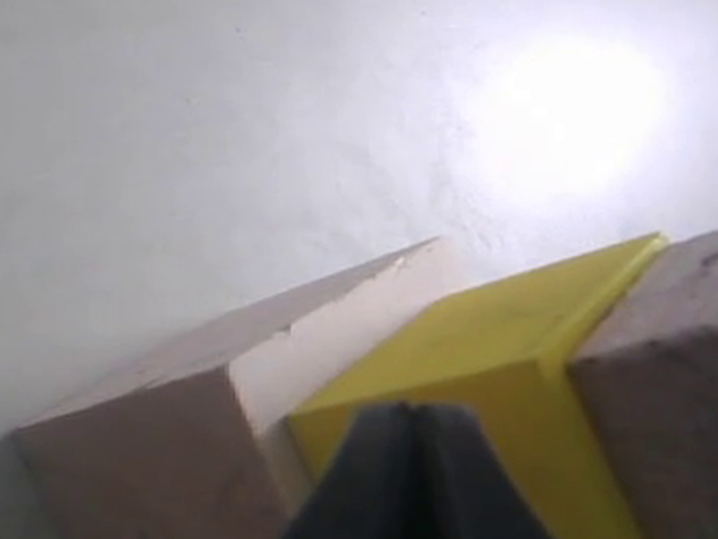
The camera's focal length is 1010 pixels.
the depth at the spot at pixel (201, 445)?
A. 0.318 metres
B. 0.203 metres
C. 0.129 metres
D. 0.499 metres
B.
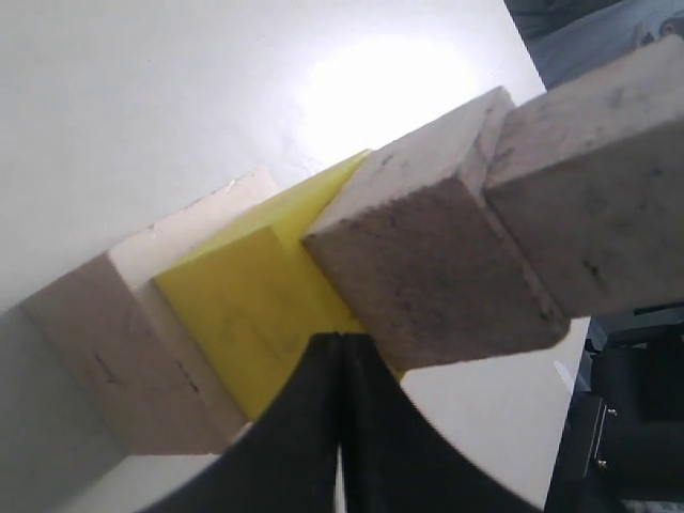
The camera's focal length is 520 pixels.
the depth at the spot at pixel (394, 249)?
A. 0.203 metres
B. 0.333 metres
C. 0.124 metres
C.
